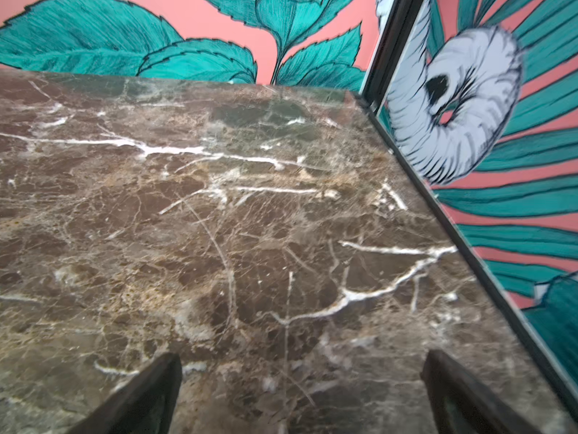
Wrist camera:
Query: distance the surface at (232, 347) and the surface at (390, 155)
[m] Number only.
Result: 0.275
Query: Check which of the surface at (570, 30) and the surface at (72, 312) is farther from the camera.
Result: surface at (570, 30)
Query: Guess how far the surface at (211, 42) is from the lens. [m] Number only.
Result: 0.351
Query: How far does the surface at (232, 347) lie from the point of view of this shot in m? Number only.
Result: 0.155
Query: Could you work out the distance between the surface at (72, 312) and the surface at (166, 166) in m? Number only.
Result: 0.133
